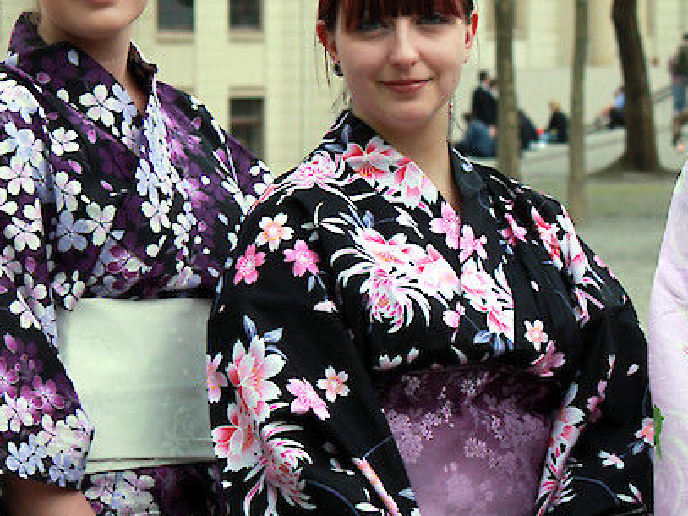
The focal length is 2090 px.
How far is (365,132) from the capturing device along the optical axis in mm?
2757

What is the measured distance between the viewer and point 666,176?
2785cm

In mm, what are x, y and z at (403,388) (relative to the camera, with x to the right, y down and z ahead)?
(74, 164, 2649)

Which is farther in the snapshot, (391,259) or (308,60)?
(308,60)

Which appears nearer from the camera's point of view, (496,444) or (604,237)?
(496,444)

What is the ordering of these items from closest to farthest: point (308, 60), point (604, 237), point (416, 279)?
point (416, 279) → point (604, 237) → point (308, 60)

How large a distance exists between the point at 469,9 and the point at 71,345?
2.26 ft

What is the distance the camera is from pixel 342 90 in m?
2.90

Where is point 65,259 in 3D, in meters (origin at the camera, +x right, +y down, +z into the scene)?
(-0.37, 0.00, 2.77)

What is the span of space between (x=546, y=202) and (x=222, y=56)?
3230 centimetres

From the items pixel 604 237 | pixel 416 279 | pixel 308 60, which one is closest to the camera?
pixel 416 279

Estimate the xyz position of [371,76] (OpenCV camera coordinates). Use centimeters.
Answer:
(3, -23, 271)

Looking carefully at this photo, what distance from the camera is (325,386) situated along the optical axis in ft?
8.44

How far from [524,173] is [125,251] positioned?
26.1m

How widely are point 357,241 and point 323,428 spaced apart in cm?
25

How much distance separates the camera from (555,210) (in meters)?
2.82

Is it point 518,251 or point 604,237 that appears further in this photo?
point 604,237

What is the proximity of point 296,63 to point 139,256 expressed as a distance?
106 feet

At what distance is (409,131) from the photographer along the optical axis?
2.74m

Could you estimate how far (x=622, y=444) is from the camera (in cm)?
272

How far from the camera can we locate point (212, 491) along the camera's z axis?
9.50ft

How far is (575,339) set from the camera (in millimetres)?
2720

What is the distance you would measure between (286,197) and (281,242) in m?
0.07
